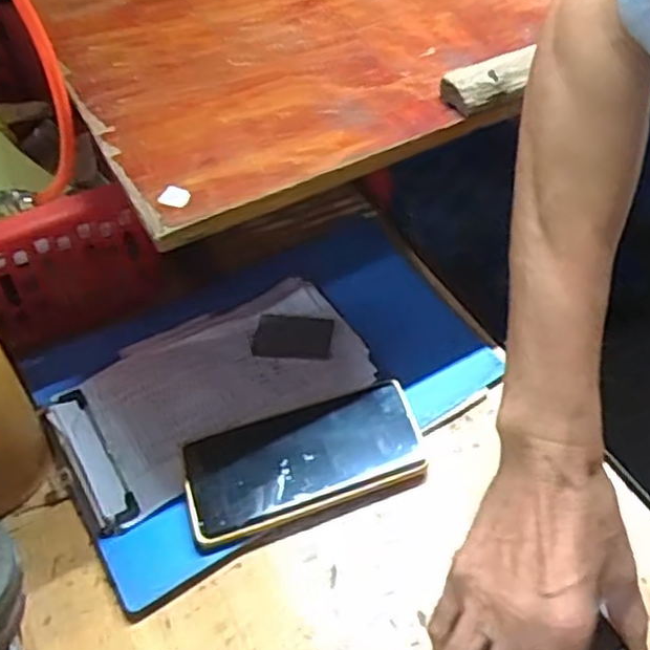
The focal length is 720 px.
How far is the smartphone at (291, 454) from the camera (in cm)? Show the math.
Edges: (186, 500), (418, 424)
Physical span across the line of sight: about 17.6 cm
Span in pixels = sqrt((418 - 186)^2 + (500 - 424)^2) = 244 px
Depth = focal length * physical span / span in pixels = 720 * 17.6 / 244 = 51.9 cm
